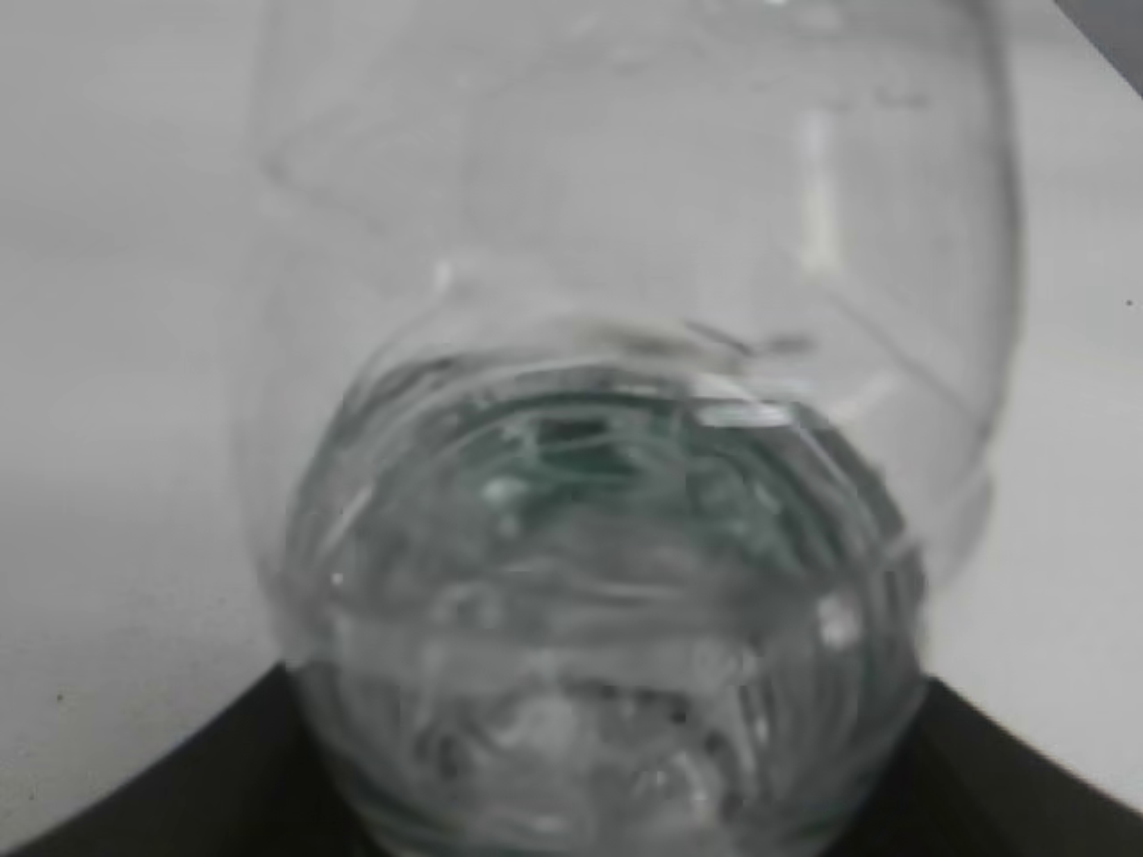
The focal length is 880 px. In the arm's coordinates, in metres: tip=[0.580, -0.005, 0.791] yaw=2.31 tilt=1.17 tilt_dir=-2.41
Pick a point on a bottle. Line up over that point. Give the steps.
Bottle: pixel (629, 313)
Going straight down, the gripper lands at: (582, 811)
Gap right in the image ≈ 0.017 m
Gap up in the image ≈ 0.170 m
Image right, in the arm's axes = (cos(yaw), sin(yaw)) = (cos(2.31), sin(2.31)) = (-0.674, 0.739)
Image up, in the arm's axes = (-sin(yaw), cos(yaw)) = (-0.739, -0.674)
Move = gap right · image right + gap up · image up = 0.017 · (-0.674, 0.739) + 0.170 · (-0.739, -0.674) = (-0.137, -0.102) m
Goal = tip + move = (0.580, -0.005) + (-0.137, -0.102) = (0.443, -0.107) m
Distance to move = √((-0.137)² + (-0.102)²) = 0.171 m
Already lined up (within 0.02 m)? 0.171 ≥ 0.02, so no
